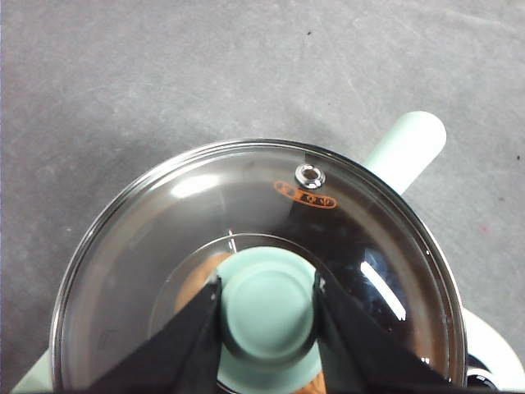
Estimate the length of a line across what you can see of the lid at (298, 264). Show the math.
True span ≈ 15.7 cm
Opposite edges: (68, 269), (443, 261)
Span in the image = √((443 - 68)² + (269 - 261)²) = 375 px
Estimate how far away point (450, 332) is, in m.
0.15
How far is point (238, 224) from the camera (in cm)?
17.9
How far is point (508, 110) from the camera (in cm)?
37.8
